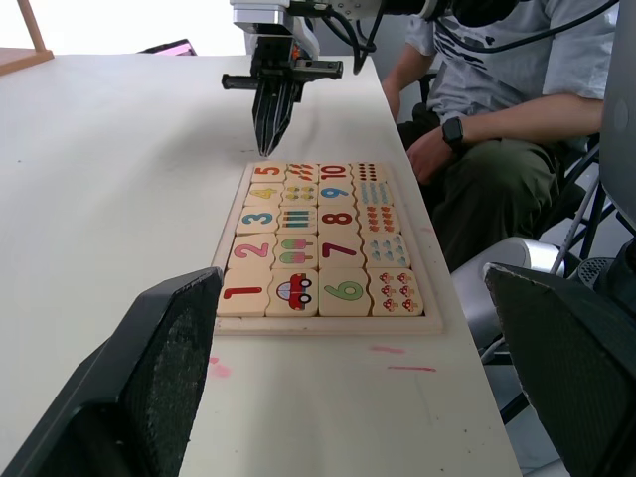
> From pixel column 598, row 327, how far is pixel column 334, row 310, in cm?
about 15.1 centimetres
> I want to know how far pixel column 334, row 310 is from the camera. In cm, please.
about 20.9 centimetres
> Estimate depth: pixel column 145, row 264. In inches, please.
about 9.6 inches
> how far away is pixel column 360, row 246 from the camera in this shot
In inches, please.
about 9.9 inches
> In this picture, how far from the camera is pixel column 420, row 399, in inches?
about 6.7 inches
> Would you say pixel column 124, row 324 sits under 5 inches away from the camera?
yes
